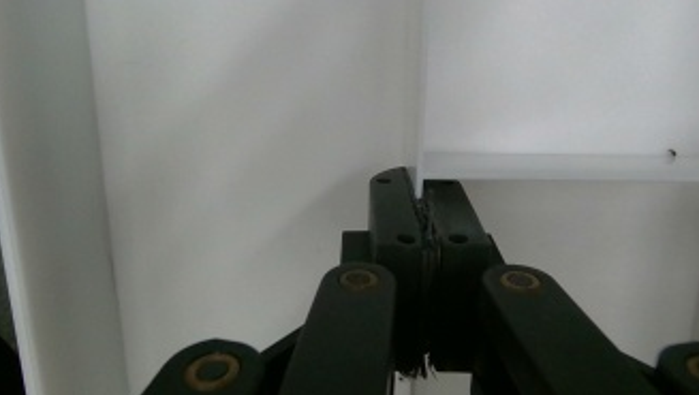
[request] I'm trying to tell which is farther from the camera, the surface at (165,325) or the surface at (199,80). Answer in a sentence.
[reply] Of the surface at (165,325) and the surface at (199,80), the one sitting further away is the surface at (165,325).
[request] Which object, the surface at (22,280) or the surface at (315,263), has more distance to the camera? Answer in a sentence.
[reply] From the camera's viewpoint, the farther of the surface at (22,280) and the surface at (315,263) is the surface at (315,263).
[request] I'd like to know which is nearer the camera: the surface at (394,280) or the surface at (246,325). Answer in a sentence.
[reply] In this photo, of the surface at (394,280) and the surface at (246,325), the one closer to the camera is the surface at (394,280).
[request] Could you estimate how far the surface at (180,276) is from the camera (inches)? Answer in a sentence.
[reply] Measured from the camera, the surface at (180,276) is 7.0 inches away.
